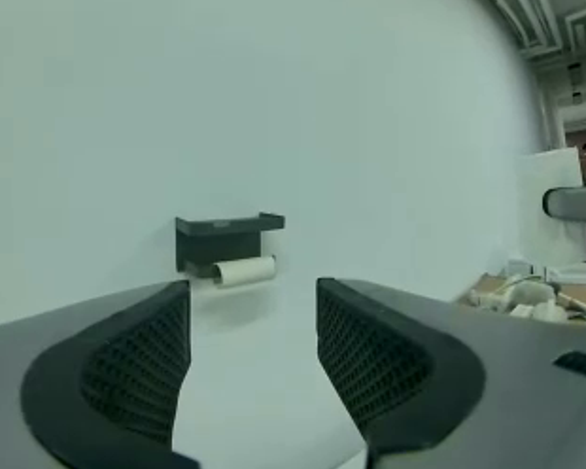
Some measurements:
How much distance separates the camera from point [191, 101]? From where the picture was taken, point [191, 101] is about 0.469 metres away.
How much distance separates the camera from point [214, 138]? From where the picture was taken, point [214, 138] is about 0.509 metres away.
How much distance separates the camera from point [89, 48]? From where the picture was taken, point [89, 48] is about 0.341 metres away.
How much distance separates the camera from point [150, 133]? From where the picture was taken, point [150, 133] is about 0.436 metres away.
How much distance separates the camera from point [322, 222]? From where the picture was taken, point [322, 222] is about 0.703 metres away.
